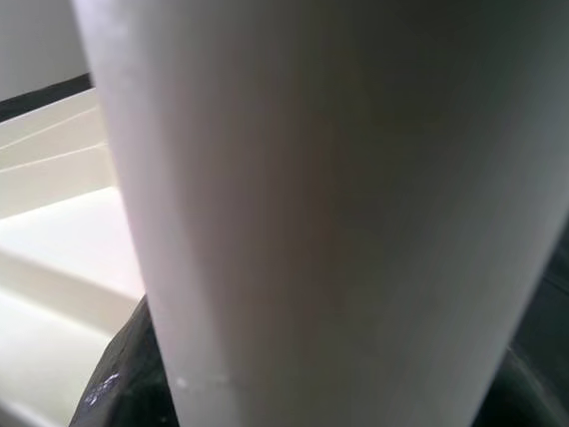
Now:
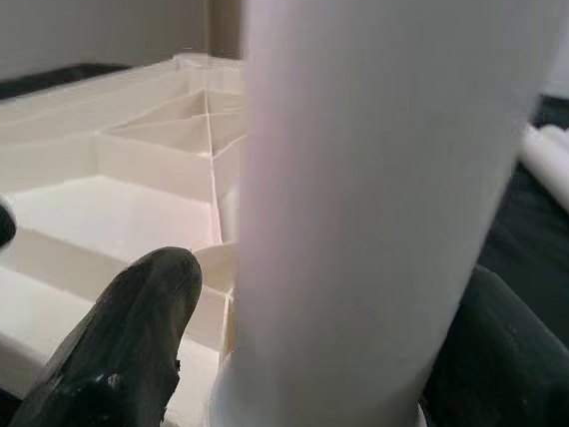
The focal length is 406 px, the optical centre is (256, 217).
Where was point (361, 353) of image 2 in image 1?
out of view
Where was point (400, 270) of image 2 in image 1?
out of view
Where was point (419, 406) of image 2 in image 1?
on the gripper
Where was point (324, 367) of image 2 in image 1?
out of view
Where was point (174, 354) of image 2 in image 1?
on the gripper
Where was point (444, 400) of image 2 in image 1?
on the gripper
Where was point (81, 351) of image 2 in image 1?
on the gripper
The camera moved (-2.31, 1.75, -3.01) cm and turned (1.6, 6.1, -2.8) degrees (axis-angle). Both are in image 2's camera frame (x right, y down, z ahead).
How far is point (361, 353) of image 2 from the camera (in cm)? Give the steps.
In image 1: out of view, so can't triangulate
Depth ≈ 6.1 cm
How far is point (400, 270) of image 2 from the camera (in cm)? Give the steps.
In image 1: out of view, so can't triangulate
Depth ≈ 5.5 cm
